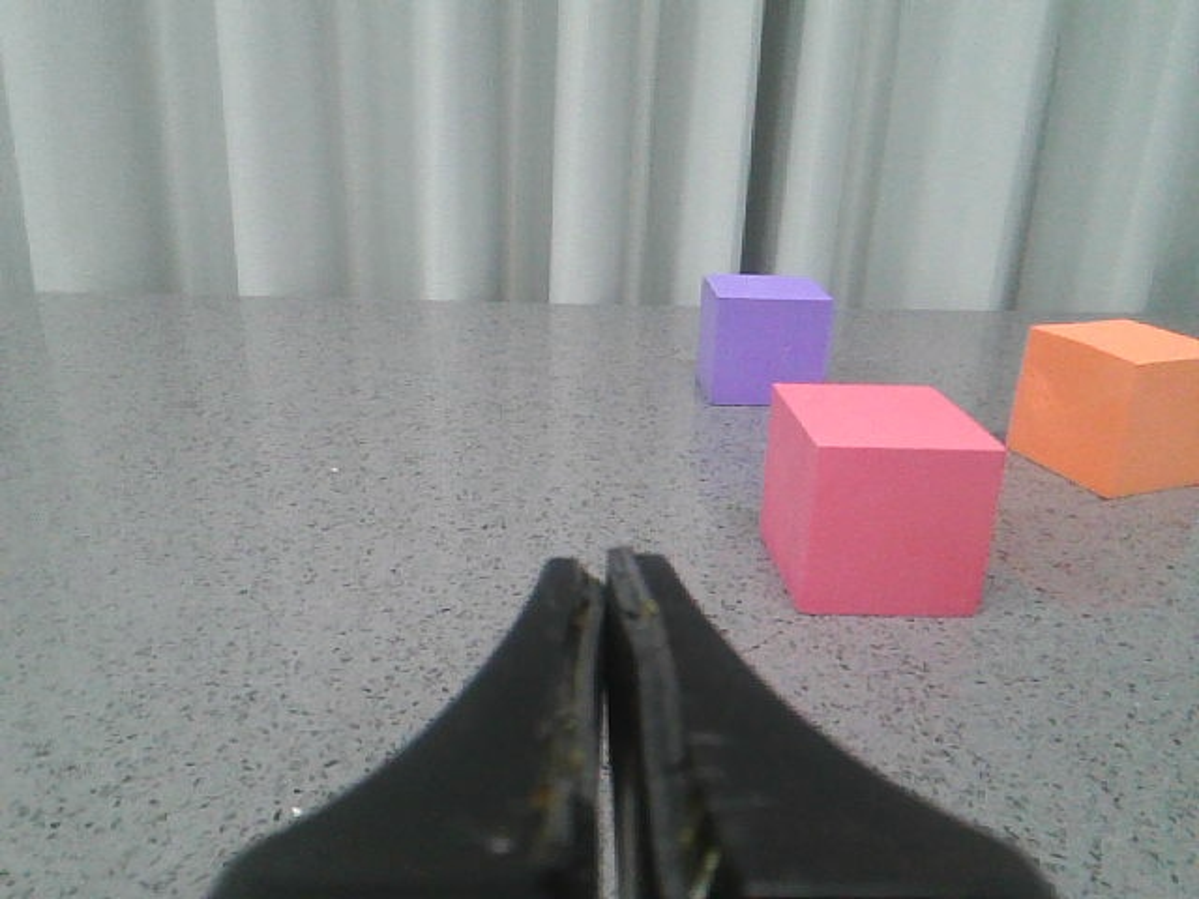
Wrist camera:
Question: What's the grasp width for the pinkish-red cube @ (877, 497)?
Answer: 0.081 m

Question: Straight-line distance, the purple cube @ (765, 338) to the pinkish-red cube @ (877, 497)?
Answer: 0.205 m

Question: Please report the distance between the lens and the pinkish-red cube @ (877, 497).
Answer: 0.290 m

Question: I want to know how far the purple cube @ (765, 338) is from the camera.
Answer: 0.485 m

